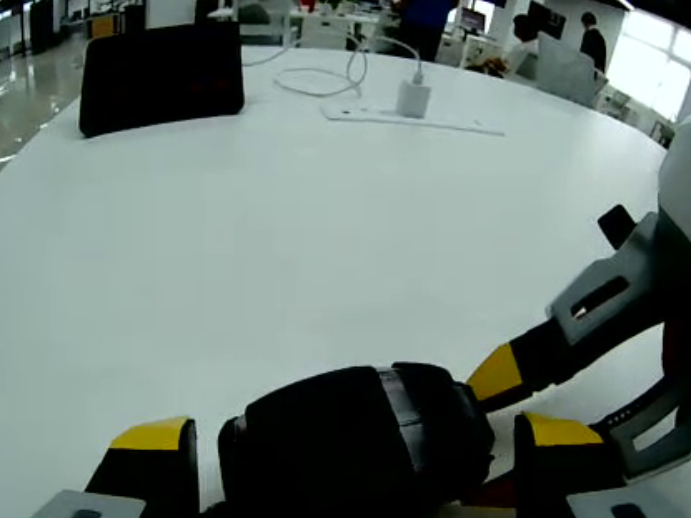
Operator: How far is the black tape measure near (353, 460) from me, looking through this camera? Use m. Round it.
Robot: 0.07 metres
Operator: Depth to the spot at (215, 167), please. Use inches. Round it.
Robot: 12 inches
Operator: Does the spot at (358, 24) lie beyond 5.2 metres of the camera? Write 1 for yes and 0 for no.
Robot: 0
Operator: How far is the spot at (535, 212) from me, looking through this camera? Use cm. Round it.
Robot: 34 centimetres
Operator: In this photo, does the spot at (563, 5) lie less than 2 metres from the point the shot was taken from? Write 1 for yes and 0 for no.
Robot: 0
